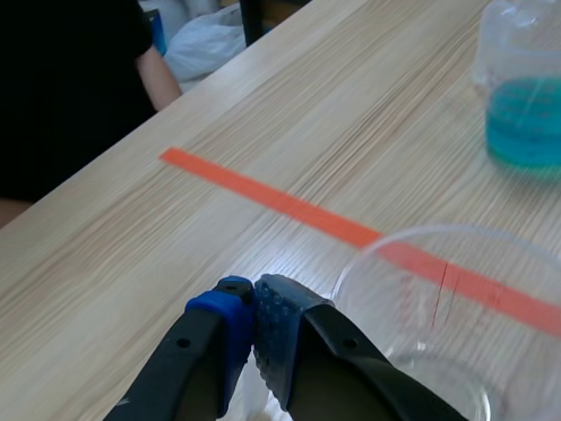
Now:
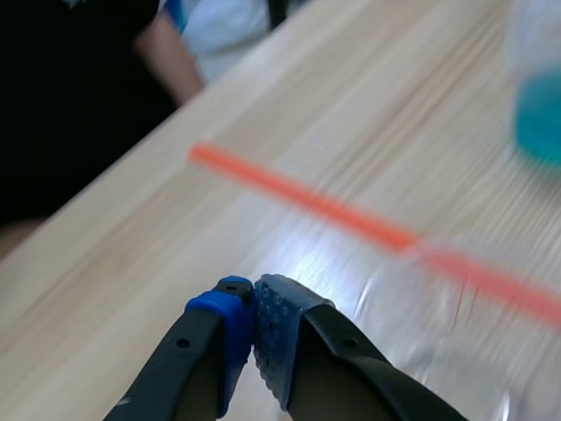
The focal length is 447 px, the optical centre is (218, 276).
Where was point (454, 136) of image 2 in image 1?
[427, 143]
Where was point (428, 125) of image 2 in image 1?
[401, 132]
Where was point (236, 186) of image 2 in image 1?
[209, 189]
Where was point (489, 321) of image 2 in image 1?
[467, 322]
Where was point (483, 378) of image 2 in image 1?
[464, 380]
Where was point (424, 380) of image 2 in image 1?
hidden
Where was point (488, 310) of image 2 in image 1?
[466, 311]
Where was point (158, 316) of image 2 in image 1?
[123, 319]
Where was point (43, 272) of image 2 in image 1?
[2, 274]
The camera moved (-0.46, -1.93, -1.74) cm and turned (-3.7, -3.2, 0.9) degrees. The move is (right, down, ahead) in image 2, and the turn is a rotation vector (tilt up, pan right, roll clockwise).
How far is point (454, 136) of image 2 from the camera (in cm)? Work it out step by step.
In image 1: (427, 143)
Lens distortion: small
Corrected for the turn = (427, 143) rotated by (3.7, 3.2, -0.9) degrees = (461, 103)
Parallax in y = 103 - 136 = -33 px
Pixels from centre = 103 - 276 = -173 px
Depth = (focal length · move down - pixels from centre · move ahead) / parallax = (447 · (-1.93) - (-173) · (-1.74)) / (-33) = (-862.71 - 301.02) / (-33) = -1163.73 / (-33) = 35.3 cm
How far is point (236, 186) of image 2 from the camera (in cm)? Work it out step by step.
In image 1: (209, 189)
Lens distortion: small
Corrected for the turn = (209, 189) rotated by (3.7, 3.2, -0.9) degrees = (232, 159)
Parallax in y = 159 - 186 = -27 px
Pixels from centre = 159 - 276 = -117 px
Depth = (focal length · move down - pixels from centre · move ahead) / parallax = (447 · (-1.93) - (-117) · (-1.74)) / (-27) = (-862.71 - 203.58) / (-27) = -1066.29 / (-27) = 39.5 cm
